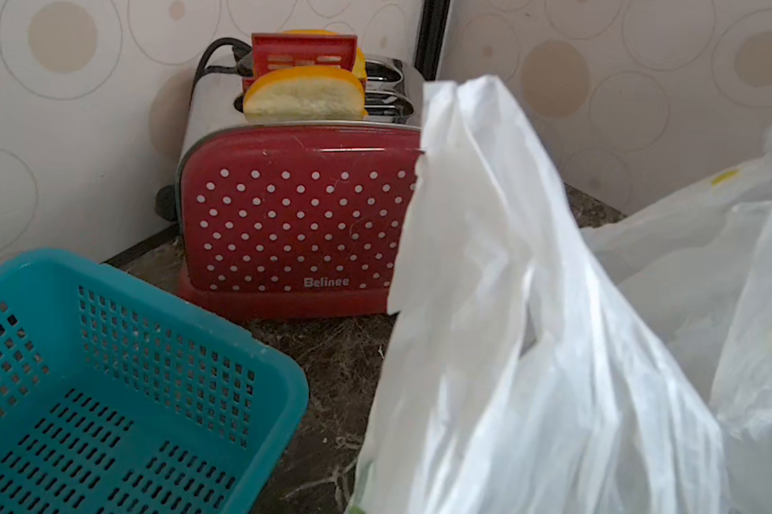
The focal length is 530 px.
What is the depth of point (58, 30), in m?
0.454
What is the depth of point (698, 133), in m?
0.681
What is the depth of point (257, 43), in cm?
41.4
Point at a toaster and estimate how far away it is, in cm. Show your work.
Pixel: (285, 199)
Edge pixels: (256, 318), (324, 33)
Apparent size = sqrt((324 - 256)**2 + (318 - 33)**2) = 293 px
Real size ~ 25.0 cm
Distance from the camera = focal length * real size / apparent size = 530 * 25.0 / 293 = 45.2 cm
